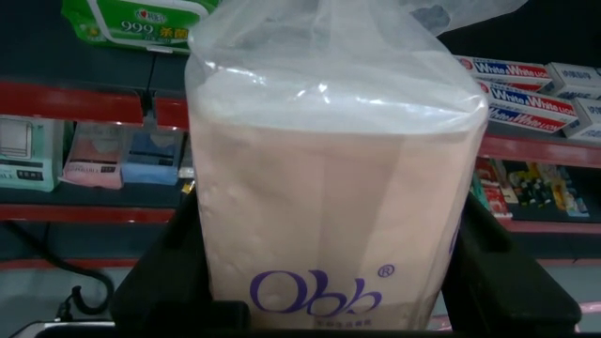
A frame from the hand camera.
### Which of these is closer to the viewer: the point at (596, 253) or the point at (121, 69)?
The point at (121, 69).

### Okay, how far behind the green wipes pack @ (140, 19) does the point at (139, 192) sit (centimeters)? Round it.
Around 39 centimeters deeper.

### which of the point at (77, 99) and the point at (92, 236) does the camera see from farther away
The point at (92, 236), I'd say.

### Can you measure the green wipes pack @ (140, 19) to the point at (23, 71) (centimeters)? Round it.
About 14 centimeters, straight-line.

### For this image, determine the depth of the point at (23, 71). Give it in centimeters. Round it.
I'd estimate 33 centimeters.

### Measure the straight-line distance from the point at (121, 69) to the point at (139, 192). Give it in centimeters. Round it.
Somewhere around 43 centimeters.

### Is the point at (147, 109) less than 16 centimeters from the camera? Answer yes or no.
No.

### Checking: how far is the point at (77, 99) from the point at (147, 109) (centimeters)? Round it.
About 7 centimeters.

